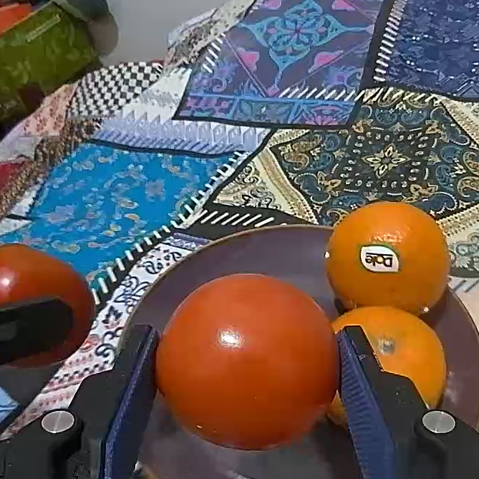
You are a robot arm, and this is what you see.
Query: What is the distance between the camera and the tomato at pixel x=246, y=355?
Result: 9.7 centimeters.
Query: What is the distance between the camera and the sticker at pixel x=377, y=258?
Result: 20.8 centimeters.
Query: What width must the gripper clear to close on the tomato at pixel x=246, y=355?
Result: 4.5 centimeters.
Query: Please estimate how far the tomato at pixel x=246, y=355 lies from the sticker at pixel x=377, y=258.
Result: 12.9 centimeters.
